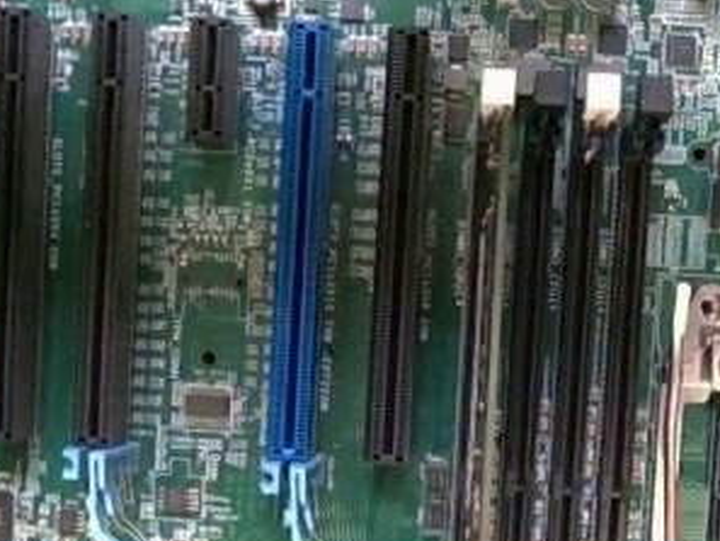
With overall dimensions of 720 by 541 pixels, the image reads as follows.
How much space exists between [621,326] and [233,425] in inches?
3.34

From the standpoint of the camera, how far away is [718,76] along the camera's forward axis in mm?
205

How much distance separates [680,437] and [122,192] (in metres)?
0.127

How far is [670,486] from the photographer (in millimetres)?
190

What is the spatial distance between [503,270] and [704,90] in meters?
0.057

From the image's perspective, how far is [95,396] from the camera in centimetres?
19.8

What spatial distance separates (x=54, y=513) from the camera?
0.670 feet

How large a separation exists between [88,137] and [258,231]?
4.0 centimetres

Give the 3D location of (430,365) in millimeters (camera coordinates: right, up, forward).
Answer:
(15, -20, 202)

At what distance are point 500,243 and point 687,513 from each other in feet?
0.228

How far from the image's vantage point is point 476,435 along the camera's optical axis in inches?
7.84

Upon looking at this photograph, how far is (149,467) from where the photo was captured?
204 mm

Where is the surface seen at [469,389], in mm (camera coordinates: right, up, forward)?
(23, -25, 200)

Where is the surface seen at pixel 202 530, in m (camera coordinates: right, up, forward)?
(-0.034, -0.056, 0.202)

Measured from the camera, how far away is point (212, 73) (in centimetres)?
20.3

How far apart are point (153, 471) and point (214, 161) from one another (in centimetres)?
6.8

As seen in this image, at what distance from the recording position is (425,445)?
0.660 feet

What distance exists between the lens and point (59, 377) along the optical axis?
0.676 ft
